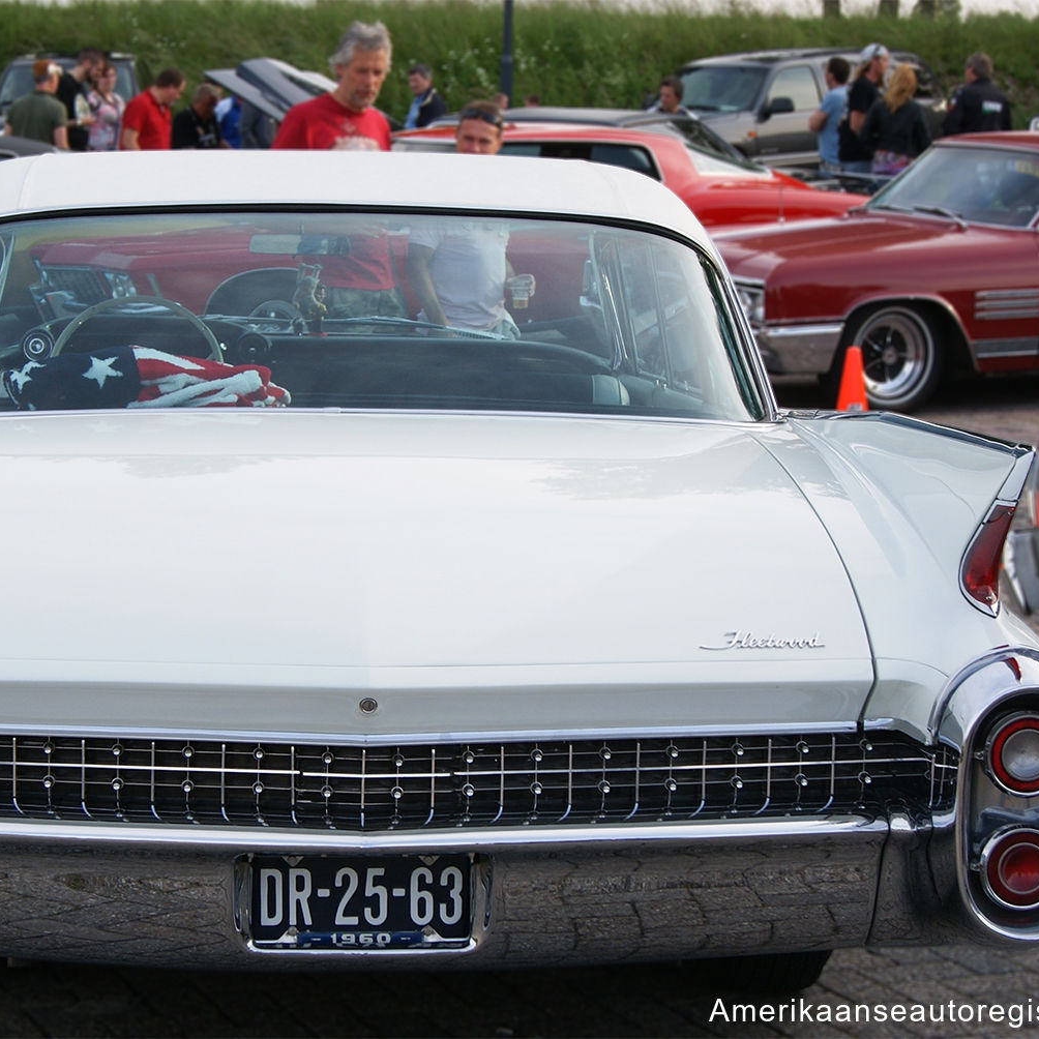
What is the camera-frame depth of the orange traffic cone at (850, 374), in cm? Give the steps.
Edges: (852, 345), (852, 411)
True size across the view: about 32.0 cm
Size in pixels = 411 - 345 = 66 px
Focal length: about 1790 px
Distance = focal length * true size / size in pixels = 1790 * 32.0 / 66 = 867.9 cm
